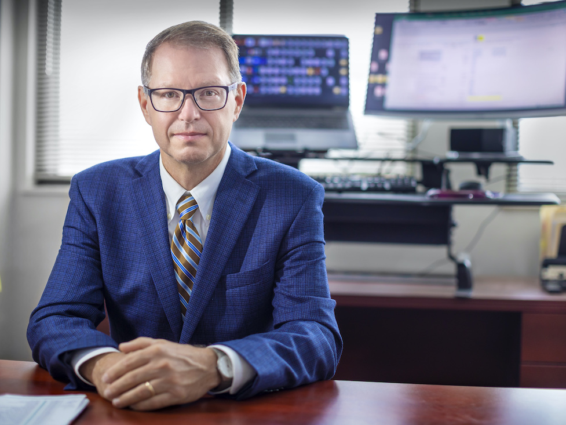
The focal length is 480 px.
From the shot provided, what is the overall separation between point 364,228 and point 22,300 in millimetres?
1735

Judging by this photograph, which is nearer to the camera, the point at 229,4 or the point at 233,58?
the point at 233,58

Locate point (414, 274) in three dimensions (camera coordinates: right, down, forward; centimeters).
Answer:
(51, 24, 187)

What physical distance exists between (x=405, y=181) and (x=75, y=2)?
6.17ft

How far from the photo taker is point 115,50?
239 centimetres

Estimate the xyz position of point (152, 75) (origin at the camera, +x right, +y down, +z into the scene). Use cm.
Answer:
(-29, -30, 106)

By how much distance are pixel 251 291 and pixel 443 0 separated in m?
1.71

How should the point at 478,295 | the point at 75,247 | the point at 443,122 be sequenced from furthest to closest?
1. the point at 443,122
2. the point at 478,295
3. the point at 75,247

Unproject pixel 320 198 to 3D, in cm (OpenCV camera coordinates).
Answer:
(9, -3, 111)

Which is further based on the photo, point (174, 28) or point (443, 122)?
point (443, 122)

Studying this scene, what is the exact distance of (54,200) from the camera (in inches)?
94.1

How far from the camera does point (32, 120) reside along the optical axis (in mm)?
2436

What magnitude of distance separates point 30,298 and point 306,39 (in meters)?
1.81

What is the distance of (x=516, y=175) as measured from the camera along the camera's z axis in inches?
81.8

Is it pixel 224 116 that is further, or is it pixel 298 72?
pixel 298 72

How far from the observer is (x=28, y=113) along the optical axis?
7.89ft

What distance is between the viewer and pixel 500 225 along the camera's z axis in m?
2.06

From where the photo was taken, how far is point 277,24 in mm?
2255

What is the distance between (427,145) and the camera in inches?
83.7

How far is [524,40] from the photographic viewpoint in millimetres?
1638

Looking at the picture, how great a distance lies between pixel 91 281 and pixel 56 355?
268 mm

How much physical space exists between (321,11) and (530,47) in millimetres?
959

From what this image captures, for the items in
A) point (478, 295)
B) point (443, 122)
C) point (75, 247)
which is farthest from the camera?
point (443, 122)
